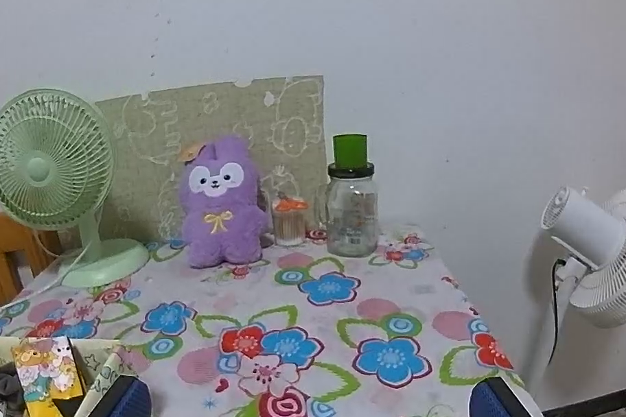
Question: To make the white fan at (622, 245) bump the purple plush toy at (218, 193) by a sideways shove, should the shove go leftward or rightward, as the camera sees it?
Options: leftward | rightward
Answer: leftward

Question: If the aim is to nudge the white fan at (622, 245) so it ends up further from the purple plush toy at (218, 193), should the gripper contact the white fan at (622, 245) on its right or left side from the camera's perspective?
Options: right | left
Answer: left

